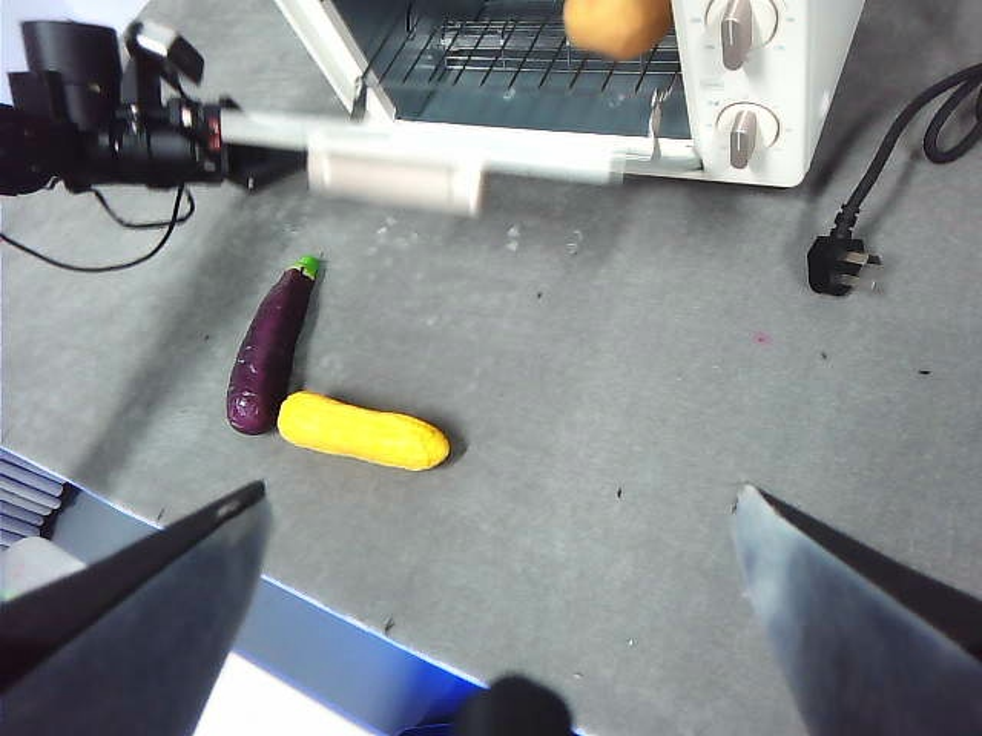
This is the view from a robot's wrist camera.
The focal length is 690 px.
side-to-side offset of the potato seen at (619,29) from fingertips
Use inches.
Should be 2.5 inches to the right.

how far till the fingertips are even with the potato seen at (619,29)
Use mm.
Still 309 millimetres.

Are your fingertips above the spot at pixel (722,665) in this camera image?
Yes.

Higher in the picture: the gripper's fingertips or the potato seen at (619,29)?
The potato seen at (619,29) is higher in the picture.

